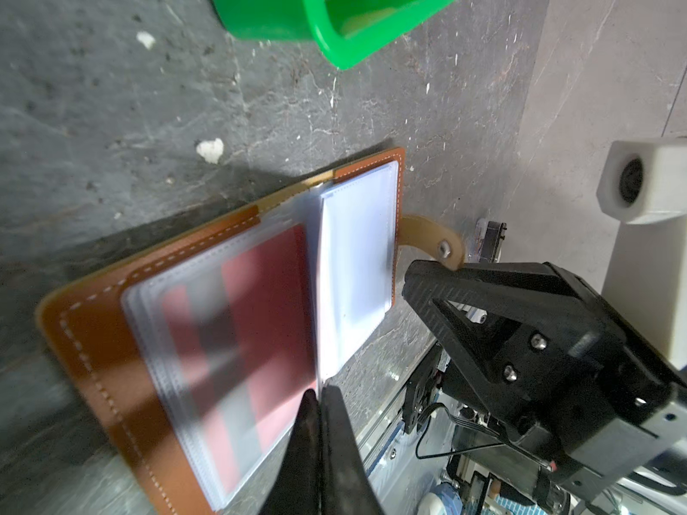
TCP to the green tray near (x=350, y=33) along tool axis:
0.011 metres.
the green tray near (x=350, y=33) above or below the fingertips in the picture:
Above.
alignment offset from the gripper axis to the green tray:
Right by 0.007 metres; up by 0.097 metres.
